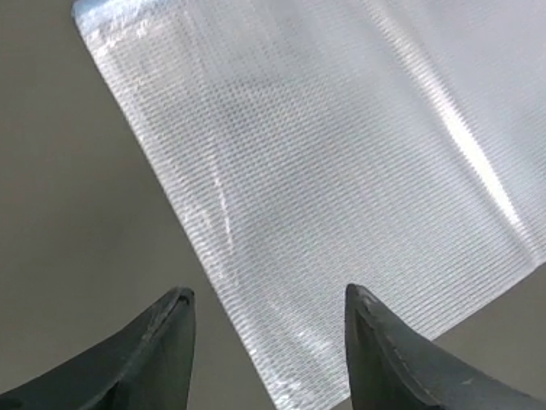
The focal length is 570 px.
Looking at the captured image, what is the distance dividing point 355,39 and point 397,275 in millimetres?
138

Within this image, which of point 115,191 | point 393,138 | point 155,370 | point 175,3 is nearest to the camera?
point 155,370

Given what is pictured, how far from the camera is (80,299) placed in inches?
10.29

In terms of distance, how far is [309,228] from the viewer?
0.301 metres

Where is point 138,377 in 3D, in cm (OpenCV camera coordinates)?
(-2.1, 2.7, 8.8)

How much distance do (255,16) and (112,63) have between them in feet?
0.275

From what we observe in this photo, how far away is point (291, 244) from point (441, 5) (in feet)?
0.596

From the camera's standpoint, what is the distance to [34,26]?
11.13 inches

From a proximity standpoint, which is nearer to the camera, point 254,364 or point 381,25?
point 254,364

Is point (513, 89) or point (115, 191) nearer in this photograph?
point (115, 191)

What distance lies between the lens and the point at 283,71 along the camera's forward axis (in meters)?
0.315

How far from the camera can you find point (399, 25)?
1.125 ft

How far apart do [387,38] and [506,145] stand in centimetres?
9.8

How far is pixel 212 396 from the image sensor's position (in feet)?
0.883

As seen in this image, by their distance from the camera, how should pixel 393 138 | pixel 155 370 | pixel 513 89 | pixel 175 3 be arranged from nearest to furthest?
pixel 155 370 < pixel 175 3 < pixel 393 138 < pixel 513 89

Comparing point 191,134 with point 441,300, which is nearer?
point 191,134

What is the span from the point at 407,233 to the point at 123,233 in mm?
153

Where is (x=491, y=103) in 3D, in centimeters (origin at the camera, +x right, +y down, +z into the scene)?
(13.4, -6.2, 35.1)

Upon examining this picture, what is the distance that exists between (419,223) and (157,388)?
242 millimetres

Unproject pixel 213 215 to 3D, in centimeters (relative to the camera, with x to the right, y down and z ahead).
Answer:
(-3.0, 0.5, 28.7)

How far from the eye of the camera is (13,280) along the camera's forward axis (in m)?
0.255

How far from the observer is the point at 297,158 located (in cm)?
30.7

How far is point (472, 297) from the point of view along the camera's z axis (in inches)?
12.62
